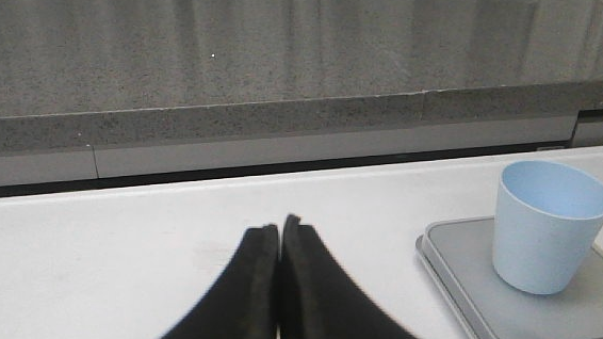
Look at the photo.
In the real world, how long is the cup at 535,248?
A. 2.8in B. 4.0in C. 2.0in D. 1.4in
B.
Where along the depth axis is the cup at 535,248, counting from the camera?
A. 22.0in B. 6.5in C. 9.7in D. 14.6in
D.
